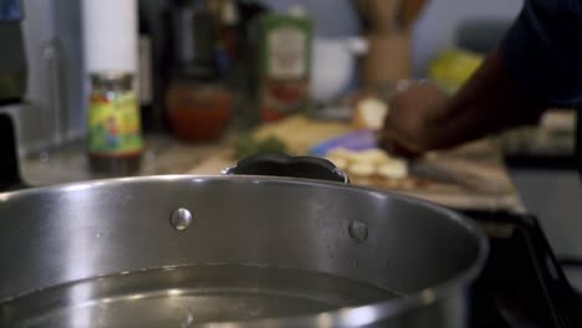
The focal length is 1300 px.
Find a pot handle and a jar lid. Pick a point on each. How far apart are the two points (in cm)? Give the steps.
Pot handle: at (287, 167), depth ≈ 124.2 cm
Jar lid: at (112, 80), depth ≈ 168.0 cm
Difference across the image ≈ 25.3 cm
Depth difference = 168.0 - 124.2 = 43.8 cm
Straight-line distance = √(difference across the image² + depth difference²) = √(25.3² + 43.8²) = 50.6 cm
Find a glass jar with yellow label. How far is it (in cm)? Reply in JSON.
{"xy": [113, 124], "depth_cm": 167.0}
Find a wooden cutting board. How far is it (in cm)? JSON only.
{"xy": [432, 178], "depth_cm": 178.1}
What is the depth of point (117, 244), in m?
1.214
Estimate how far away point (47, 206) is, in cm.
116.8
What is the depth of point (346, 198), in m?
1.183
